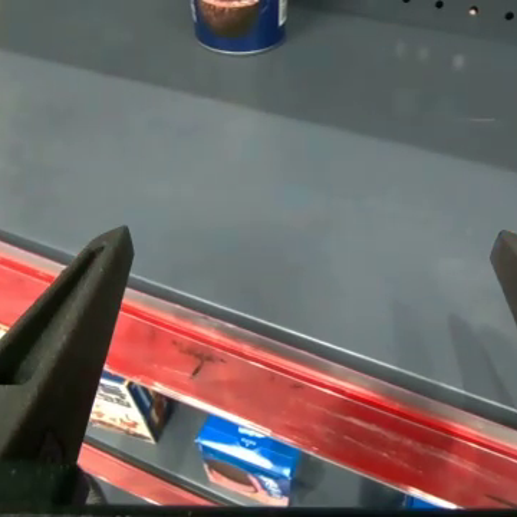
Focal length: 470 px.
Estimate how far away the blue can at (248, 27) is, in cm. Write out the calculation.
Physical size ≈ 5.5 cm
Endpoints: (196, 27), (283, 27)
Size in the image = 283 - 196 = 87 px
Distance from the camera = focal length · physical size / size in the image = 470 · 5.5 / 87 = 29.7 cm
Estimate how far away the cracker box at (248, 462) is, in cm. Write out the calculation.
Physical size ≈ 9.8 cm
Endpoints: (197, 441), (292, 480)
Size in the image = √((292 - 197)² + (480 - 441)²) = 103 px
Distance from the camera = focal length · physical size / size in the image = 470 · 9.8 / 103 = 44.7 cm
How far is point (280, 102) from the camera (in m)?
0.262
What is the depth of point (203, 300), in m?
0.183
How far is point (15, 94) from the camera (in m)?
0.268
